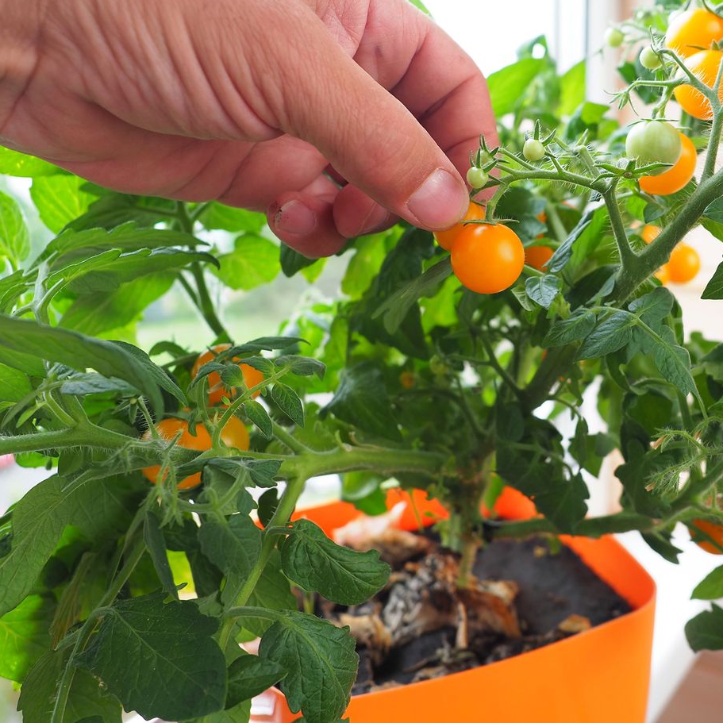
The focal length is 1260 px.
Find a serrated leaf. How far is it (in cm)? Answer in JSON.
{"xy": [159, 657], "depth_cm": 30.5}
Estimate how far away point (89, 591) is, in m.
0.378
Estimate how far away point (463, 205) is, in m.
0.364
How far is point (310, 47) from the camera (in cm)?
35.7
